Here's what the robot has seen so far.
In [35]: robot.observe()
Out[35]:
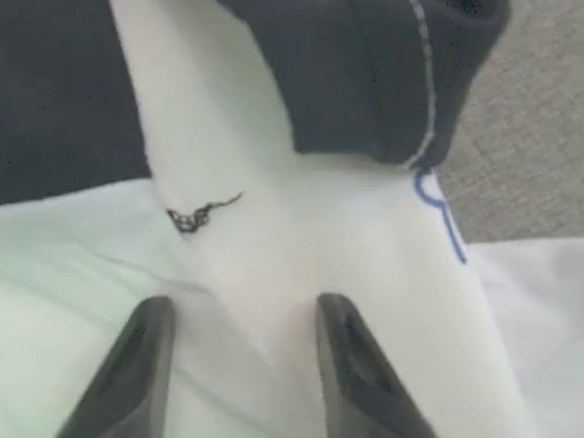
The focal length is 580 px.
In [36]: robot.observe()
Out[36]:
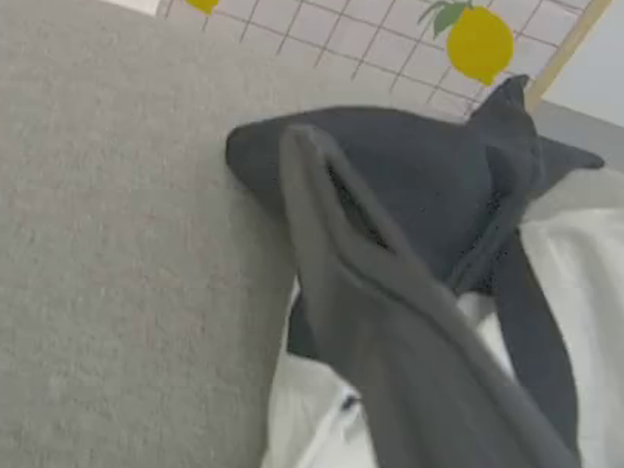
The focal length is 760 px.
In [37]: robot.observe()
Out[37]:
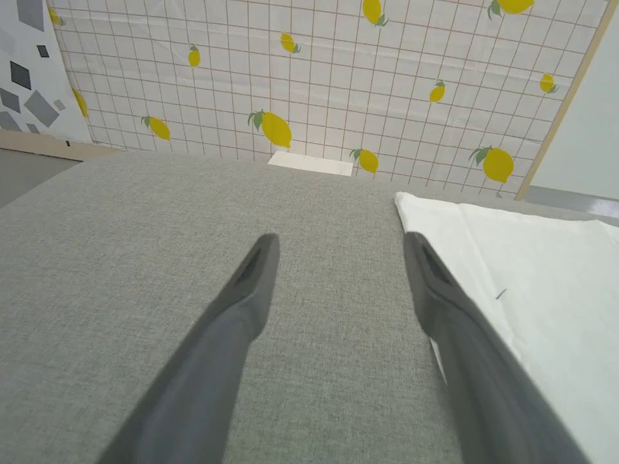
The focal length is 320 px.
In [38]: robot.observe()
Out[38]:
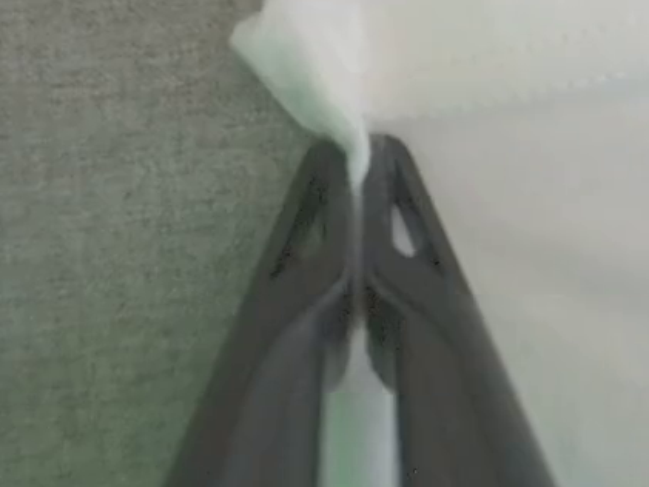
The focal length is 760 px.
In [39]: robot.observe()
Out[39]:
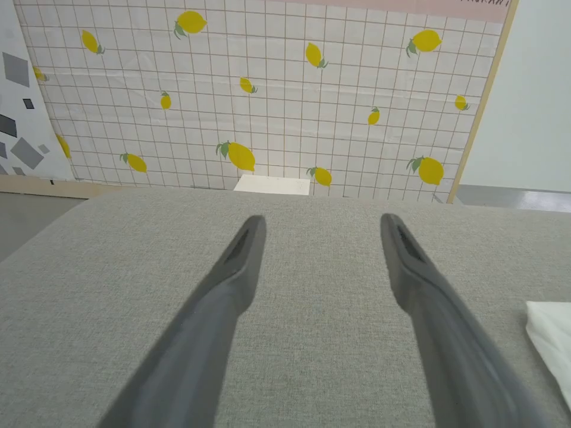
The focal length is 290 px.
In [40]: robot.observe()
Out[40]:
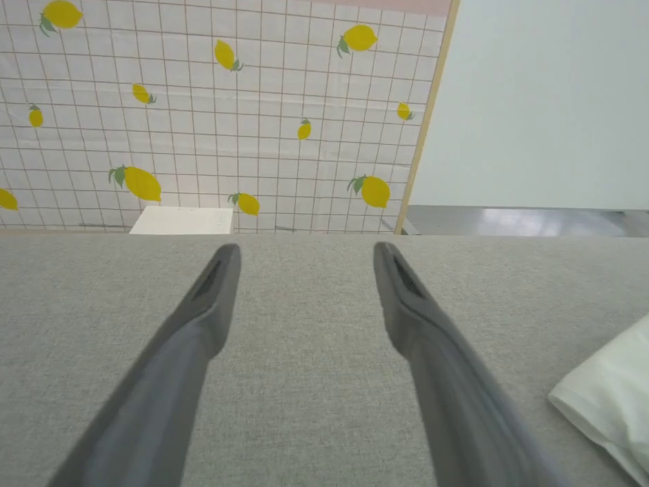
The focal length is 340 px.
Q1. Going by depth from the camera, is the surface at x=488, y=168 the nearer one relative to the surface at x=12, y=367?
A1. No

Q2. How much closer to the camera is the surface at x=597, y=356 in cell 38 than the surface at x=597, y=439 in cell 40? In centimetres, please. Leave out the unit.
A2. 10.4

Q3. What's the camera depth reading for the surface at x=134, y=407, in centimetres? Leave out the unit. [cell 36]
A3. 22.0

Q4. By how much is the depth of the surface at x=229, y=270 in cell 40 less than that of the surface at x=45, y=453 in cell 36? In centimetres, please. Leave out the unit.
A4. 10.2

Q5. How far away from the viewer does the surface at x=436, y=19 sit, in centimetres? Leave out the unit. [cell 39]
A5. 63.2

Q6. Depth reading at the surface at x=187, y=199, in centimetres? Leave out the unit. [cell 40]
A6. 79.6

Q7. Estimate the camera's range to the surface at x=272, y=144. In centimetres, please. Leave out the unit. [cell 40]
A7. 76.0

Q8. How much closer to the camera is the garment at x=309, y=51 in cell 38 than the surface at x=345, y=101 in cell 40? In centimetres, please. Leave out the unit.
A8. 64.3

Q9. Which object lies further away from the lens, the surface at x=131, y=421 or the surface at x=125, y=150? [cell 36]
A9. surface at x=125, y=150

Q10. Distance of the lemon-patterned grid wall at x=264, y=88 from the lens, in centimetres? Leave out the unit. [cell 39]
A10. 76.8

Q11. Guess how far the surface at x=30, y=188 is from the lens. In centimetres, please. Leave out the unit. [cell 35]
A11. 11.1

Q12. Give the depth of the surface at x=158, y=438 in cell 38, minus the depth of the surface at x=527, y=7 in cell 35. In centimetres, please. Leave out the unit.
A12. -4.2

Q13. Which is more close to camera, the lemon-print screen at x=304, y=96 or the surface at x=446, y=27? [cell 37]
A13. surface at x=446, y=27

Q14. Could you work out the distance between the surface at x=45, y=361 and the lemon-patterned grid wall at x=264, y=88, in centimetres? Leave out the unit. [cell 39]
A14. 71.3

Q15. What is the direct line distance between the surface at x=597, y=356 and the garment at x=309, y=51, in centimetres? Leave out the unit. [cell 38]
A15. 5.4

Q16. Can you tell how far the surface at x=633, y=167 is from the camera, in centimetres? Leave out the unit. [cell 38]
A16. 9.9

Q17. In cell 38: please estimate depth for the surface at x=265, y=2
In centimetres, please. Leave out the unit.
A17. 9.5

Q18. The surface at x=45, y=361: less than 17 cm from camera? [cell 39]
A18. No

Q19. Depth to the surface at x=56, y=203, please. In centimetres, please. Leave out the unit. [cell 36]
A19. 25.8

